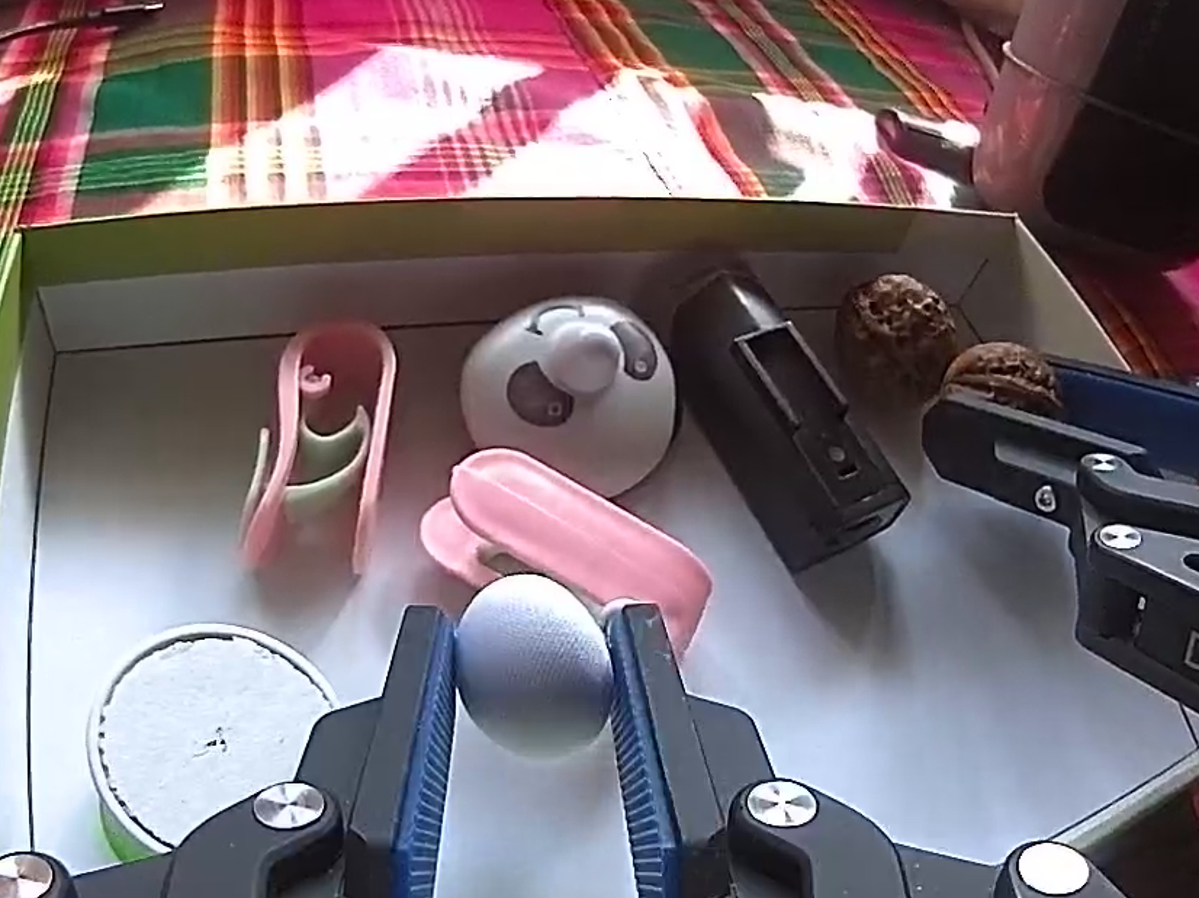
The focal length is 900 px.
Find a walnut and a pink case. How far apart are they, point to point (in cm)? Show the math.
Walnut: pixel (896, 340), depth ≈ 18.8 cm
Pink case: pixel (510, 517), depth ≈ 13.9 cm
Gap in the image plane ≈ 9.1 cm
Depth gap = 18.8 - 13.9 = 4.9 cm
Straight-line distance = √(gap in the image plane² + depth gap²) = √(9.1² + 4.9²) = 10.3 cm
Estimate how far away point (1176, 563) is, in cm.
10.0
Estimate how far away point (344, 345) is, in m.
0.165
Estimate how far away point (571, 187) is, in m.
0.240
